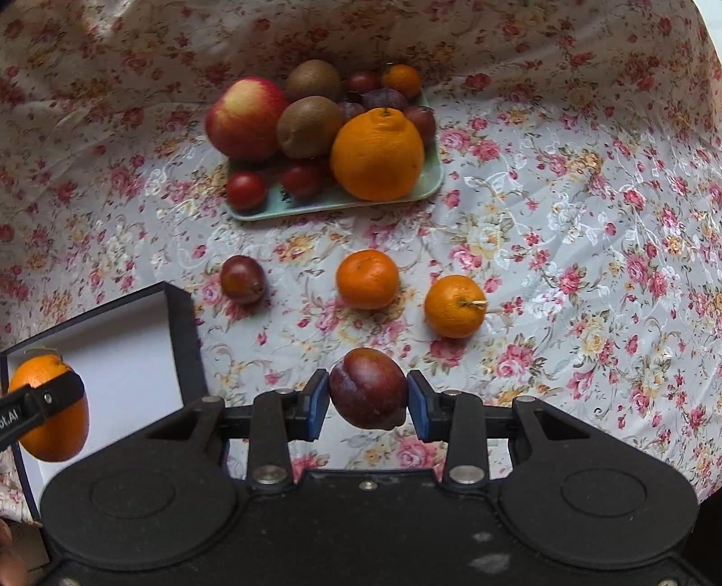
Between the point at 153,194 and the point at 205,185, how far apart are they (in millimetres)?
67

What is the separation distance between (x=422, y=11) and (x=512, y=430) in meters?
0.303

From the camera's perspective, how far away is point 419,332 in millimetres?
233

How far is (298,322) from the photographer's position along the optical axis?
24.1cm

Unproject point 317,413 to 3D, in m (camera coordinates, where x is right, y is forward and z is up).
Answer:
(-0.016, 0.098, -0.036)

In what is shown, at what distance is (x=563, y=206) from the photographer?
24.5 centimetres

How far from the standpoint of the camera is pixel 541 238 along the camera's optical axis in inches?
9.52

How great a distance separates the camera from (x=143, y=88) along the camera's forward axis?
236mm

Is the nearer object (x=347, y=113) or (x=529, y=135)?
(x=347, y=113)

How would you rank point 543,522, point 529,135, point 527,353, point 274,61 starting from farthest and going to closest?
point 529,135
point 274,61
point 527,353
point 543,522

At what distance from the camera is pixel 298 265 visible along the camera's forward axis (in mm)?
251

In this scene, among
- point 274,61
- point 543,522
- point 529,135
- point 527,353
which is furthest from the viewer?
point 529,135

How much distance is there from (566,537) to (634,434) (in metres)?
0.263

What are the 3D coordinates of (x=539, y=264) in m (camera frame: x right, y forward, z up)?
(0.130, 0.237, 0.024)

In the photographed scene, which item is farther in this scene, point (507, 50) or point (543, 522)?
point (507, 50)

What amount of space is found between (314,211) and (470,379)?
0.558 ft

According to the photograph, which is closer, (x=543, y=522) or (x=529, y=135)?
(x=543, y=522)

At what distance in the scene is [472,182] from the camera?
25.6 centimetres

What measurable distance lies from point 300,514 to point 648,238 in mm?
345

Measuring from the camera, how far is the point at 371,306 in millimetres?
221

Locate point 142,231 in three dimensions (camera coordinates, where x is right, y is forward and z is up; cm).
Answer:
(-22.4, 27.1, 6.3)

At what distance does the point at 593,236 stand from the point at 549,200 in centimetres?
5.0

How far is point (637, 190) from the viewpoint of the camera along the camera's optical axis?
247 mm
